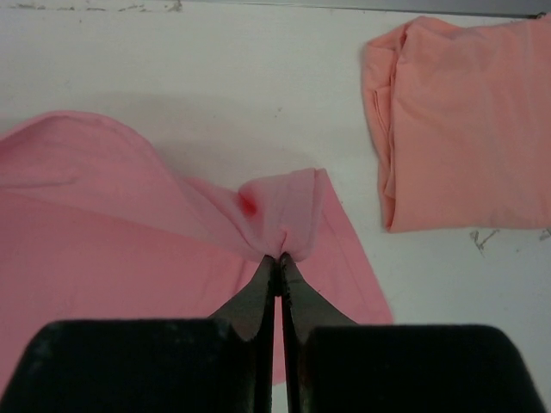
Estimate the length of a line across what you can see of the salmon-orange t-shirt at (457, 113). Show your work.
True span ≈ 21.3 cm
Edge pixels: (455, 26), (461, 226)
Span in the image = √((461 − 455)² + (226 − 26)²) = 200 px
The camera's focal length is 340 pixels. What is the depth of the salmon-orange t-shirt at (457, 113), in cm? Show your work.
Depth = focal length × true span / span in the image = 340 × 21.3 / 200 = 36.2 cm
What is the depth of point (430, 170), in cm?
34.8
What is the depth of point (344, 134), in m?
0.377
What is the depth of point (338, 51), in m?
0.376
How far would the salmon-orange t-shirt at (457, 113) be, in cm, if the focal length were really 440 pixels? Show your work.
Depth = focal length × true span / span in the image = 440 × 21.3 / 200 = 46.9 cm
